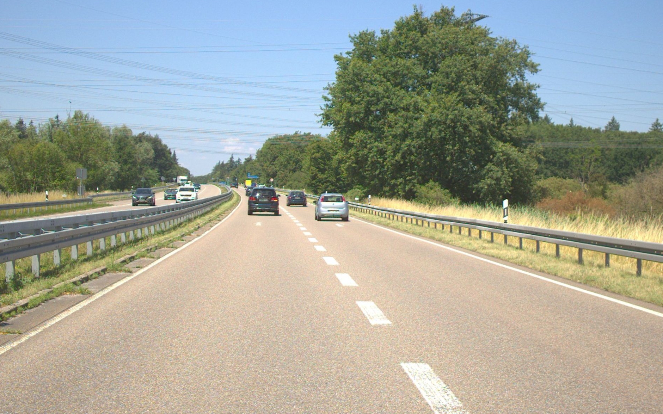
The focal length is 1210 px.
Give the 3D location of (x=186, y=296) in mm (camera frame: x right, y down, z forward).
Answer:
(-2081, 1284, 17382)

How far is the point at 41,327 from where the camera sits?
1351cm

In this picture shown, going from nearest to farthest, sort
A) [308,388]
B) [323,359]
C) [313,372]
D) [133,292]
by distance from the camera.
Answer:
1. [308,388]
2. [313,372]
3. [323,359]
4. [133,292]

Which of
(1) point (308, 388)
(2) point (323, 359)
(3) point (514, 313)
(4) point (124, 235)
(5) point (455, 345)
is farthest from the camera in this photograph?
(4) point (124, 235)

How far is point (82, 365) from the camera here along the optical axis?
1055cm

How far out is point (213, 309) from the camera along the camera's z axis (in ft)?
50.8

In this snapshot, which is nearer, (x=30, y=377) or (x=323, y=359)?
(x=30, y=377)

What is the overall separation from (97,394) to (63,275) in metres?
11.8

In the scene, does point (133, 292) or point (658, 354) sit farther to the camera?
point (133, 292)

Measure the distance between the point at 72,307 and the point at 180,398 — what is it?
7090mm

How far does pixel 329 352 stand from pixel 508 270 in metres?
13.0

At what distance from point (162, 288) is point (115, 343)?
6.65 meters

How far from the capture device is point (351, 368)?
10495 mm

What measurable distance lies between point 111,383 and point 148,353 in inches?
70.7

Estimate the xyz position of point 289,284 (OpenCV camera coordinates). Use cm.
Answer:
(-69, 127, 1996)

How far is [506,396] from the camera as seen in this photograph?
9.08 meters

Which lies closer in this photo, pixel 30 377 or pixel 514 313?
pixel 30 377

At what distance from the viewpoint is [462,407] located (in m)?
8.61

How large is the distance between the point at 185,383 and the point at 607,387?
3.33 metres

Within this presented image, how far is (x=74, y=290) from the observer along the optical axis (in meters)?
17.6

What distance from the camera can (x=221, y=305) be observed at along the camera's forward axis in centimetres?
1603

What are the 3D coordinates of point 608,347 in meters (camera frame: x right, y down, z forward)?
(2.76, 1.39, 12.04)

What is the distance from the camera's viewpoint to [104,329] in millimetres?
13234
